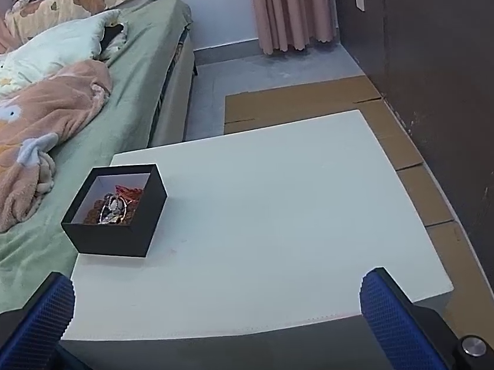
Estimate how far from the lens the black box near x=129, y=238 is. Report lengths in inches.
16.8 in.
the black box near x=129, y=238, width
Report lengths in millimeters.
129 mm.
